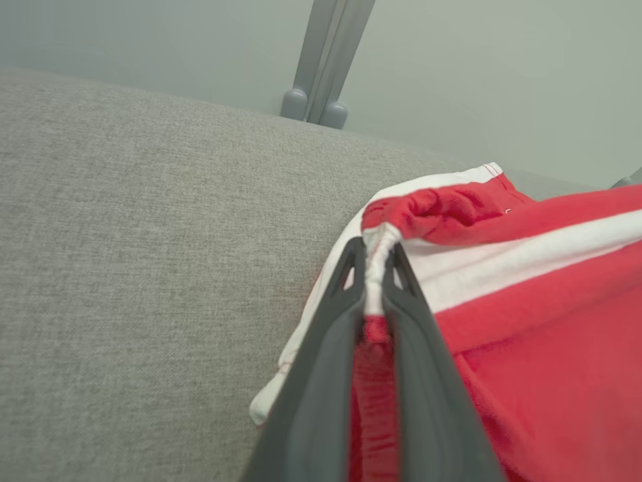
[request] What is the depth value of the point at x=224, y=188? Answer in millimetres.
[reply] around 190 mm
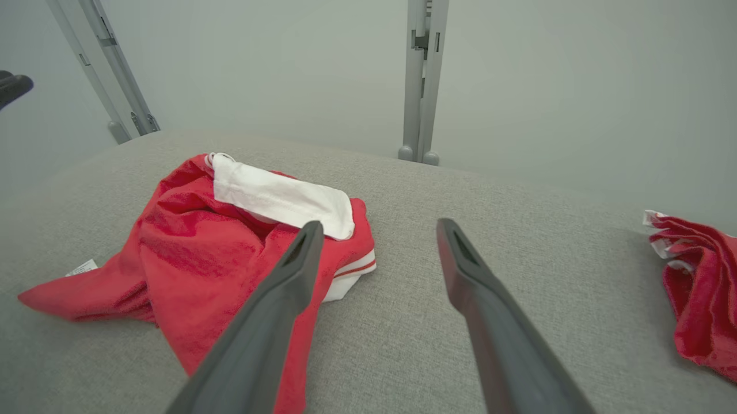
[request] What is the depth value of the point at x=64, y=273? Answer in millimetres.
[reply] around 274 mm
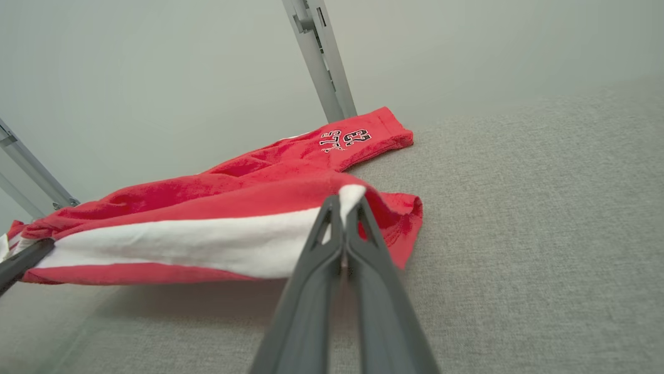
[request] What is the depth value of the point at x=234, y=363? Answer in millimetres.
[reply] around 193 mm
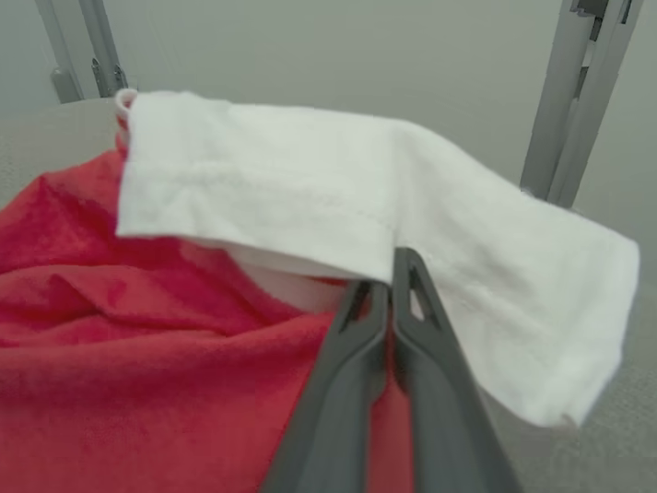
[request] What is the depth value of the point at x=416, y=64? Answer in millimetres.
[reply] around 557 mm
